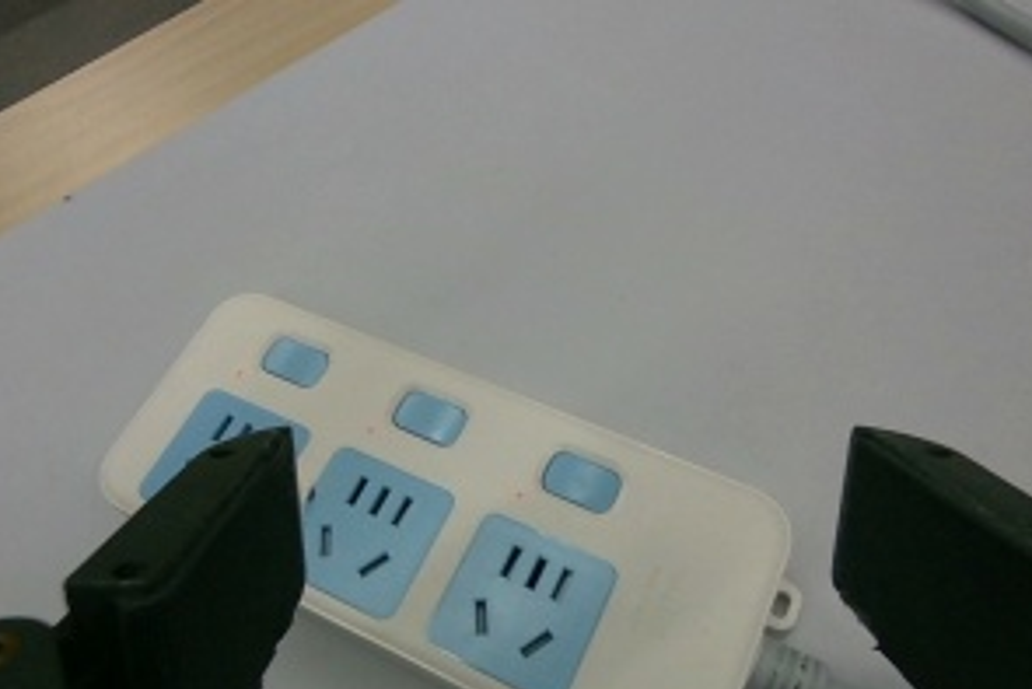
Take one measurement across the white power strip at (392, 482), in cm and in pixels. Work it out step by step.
Physical size ≈ 16.6 cm
Edge pixels: (170, 371), (752, 662)
Apparent size = sqrt((752 - 170)^2 + (662 - 371)^2) = 651 px
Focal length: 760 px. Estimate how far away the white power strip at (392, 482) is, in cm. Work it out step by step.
Depth = focal length * physical size / apparent size = 760 * 16.6 / 651 = 19.4 cm
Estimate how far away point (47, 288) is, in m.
0.264
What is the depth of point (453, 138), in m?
0.278
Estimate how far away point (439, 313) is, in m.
0.245
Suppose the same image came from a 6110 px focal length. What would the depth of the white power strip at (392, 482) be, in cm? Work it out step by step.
Depth = focal length * physical size / apparent size = 6110 * 16.6 / 651 = 155.8 cm
